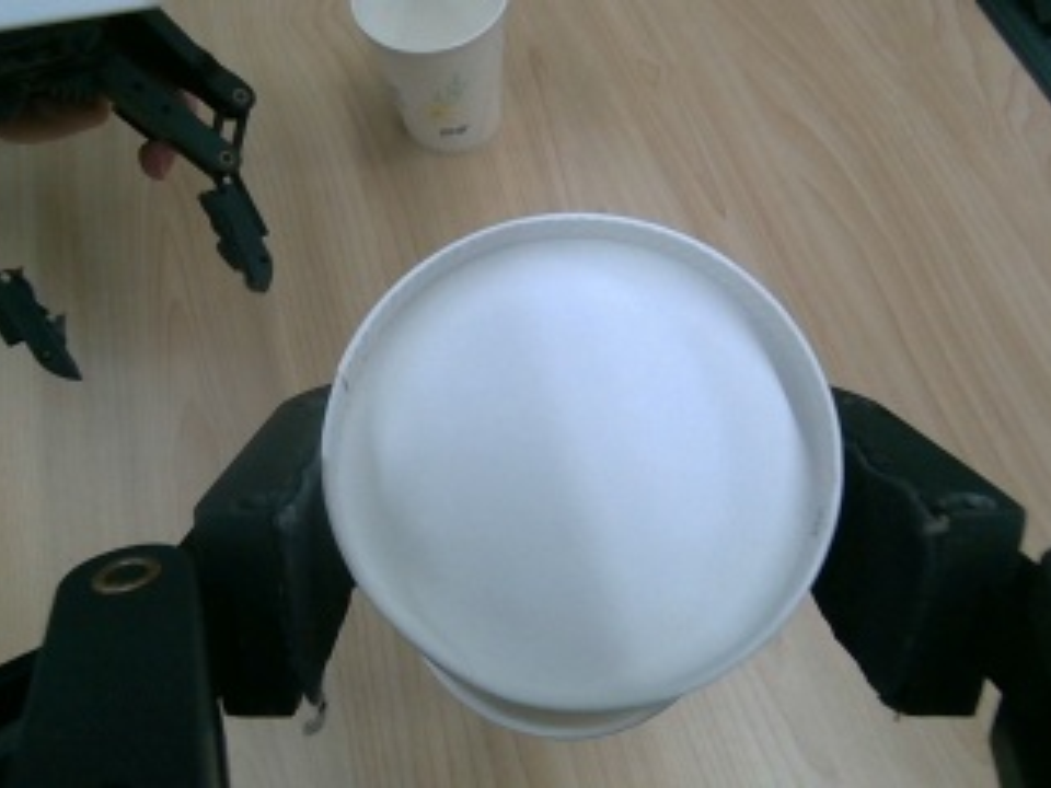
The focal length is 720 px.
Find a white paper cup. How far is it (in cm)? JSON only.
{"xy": [435, 37], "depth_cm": 33.3}
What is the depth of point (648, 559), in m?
0.077
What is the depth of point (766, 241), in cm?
35.8
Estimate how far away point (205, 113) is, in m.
0.291
